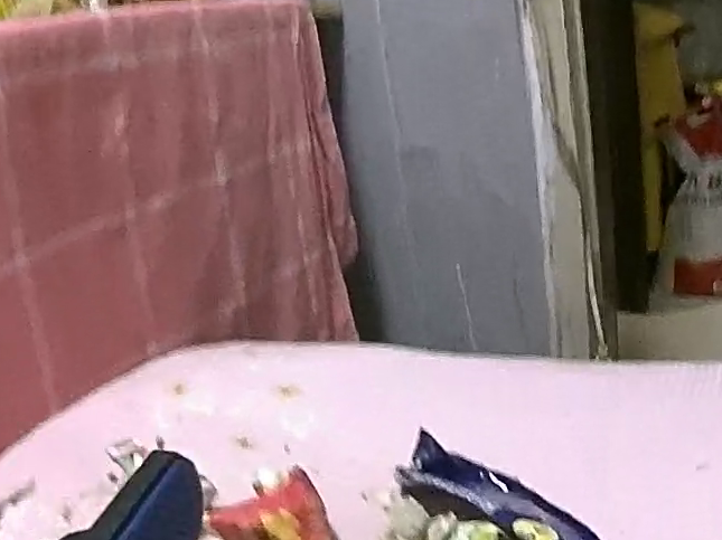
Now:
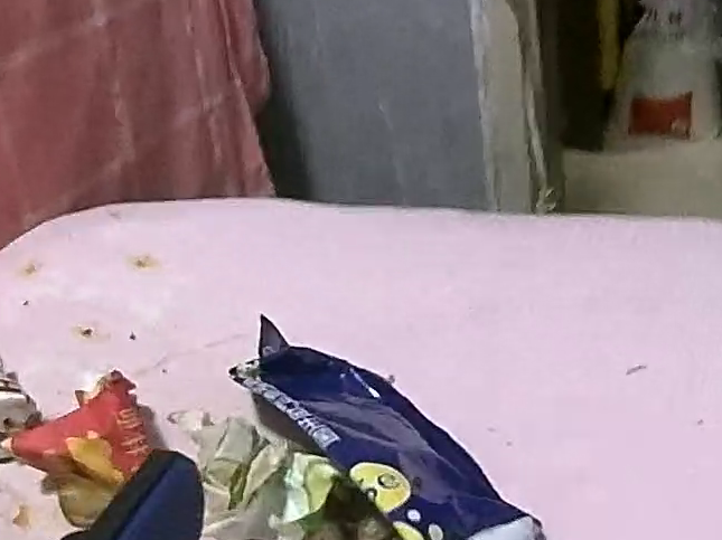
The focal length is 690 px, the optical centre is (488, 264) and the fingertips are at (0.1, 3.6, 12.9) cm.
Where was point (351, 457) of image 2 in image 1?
[510, 518]
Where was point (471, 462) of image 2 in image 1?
[587, 529]
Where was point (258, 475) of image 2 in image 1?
[435, 536]
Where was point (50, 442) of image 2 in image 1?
[243, 517]
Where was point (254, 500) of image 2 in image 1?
out of view
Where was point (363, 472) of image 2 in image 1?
[522, 525]
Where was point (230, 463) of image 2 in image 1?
[413, 527]
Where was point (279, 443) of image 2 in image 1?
[445, 516]
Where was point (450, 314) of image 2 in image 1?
[557, 433]
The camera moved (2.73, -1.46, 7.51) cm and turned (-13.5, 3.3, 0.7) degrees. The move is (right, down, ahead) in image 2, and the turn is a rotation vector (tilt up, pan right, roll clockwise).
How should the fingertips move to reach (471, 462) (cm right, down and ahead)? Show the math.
Match in image 1: (587, 529)
Lens distortion: too large to triangulate
Depth by eye ≈ 17.7 cm
Right of the camera = (x - centre x) × depth / focal length = (471 - 488) × 17.7 / 690 = -0.4 cm
Down from the camera = (y - centre y) × depth / focal length = (462 - 264) × 17.7 / 690 = 5.1 cm
From the fingertips = (right, down, depth) - fingertips = (-0.4, 5.1, 17.7) - (0.1, 3.6, 12.9) = (-0.5, 1.5, 4.8) cm
Between the fingers? no
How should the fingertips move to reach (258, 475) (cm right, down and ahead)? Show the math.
Match in image 1: (435, 536)
Lens distortion: too large to triangulate
Depth by eye ≈ 15.9 cm
Right of the camera ≈ -5.7 cm
Down from the camera ≈ 5.3 cm
From the fingertips = (right, down, depth) - fingertips = (-5.7, 5.3, 15.9) - (0.1, 3.6, 12.9) = (-5.8, 1.7, 3.0) cm
Between the fingers? no
